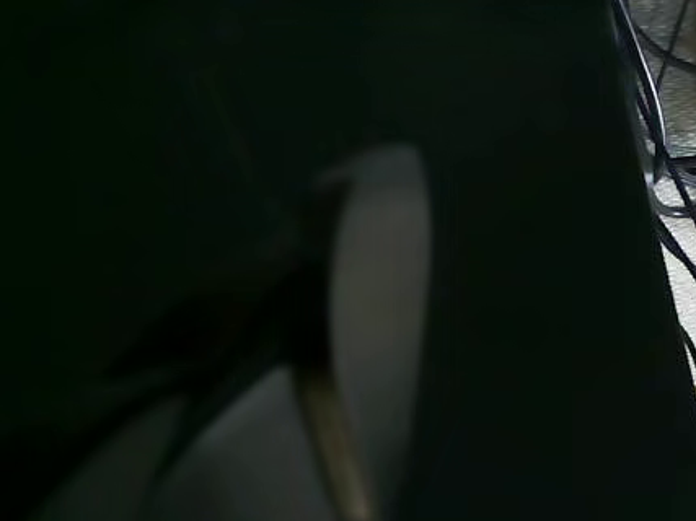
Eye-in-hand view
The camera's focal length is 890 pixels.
which one is more distant the surface at (579, 10) or the black box @ (181, 197)
Answer in a sentence.
Between the surface at (579, 10) and the black box @ (181, 197), the greater distance from the camera belongs to the surface at (579, 10).
How far does the surface at (356, 26) lie from the point of view of this shot? Answer in a sentence.
The camera is separated from the surface at (356, 26) by 20.5 in.
What's the depth of the surface at (378, 230) in this frame? Answer in a sentence.
The range from the camera to the surface at (378, 230) is 4.2 in.
Distance between the black box @ (181, 197) and the surface at (20, 241) please
Answer in a sentence.
The estimated distance from the surface at (20, 241) to the black box @ (181, 197) is 2.5 in.
How far back from the lens is the surface at (43, 510)? Answer in a sentence.
Looking through the camera, the surface at (43, 510) is about 2.7 in away.
Estimate depth: the surface at (25, 158). Answer in a sentence.
Looking through the camera, the surface at (25, 158) is about 18.2 in away.
Quick one: depth of the surface at (152, 292)? Answer in a sentence.
The camera depth at the surface at (152, 292) is 14.4 in.
What's the camera's distance to the surface at (20, 241)? Answer in a sentence.
The surface at (20, 241) appears at a camera distance of 16.3 in.
